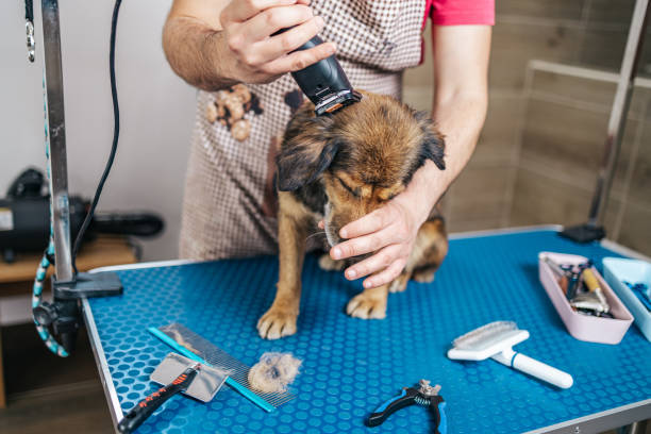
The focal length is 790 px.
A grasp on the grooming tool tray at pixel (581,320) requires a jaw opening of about 0.087 metres.
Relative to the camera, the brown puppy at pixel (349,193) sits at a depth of 1.121 metres.
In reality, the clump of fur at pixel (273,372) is 0.054 metres wide.
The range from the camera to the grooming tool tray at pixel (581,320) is 1.148 metres.
